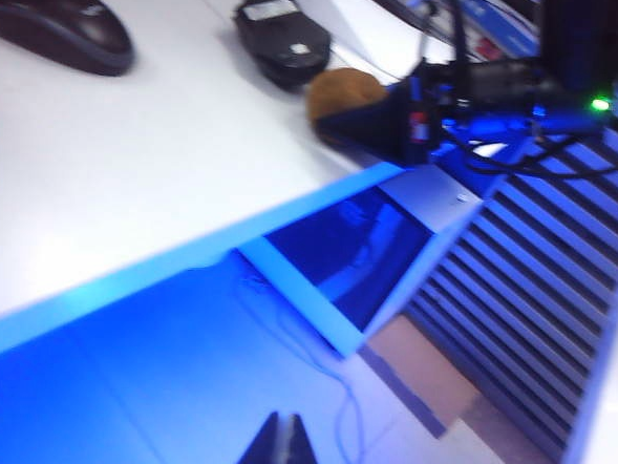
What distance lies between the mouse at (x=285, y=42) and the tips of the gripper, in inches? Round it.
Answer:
The fingertips are 14 in from the mouse at (x=285, y=42).
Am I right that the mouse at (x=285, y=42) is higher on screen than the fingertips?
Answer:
Yes.
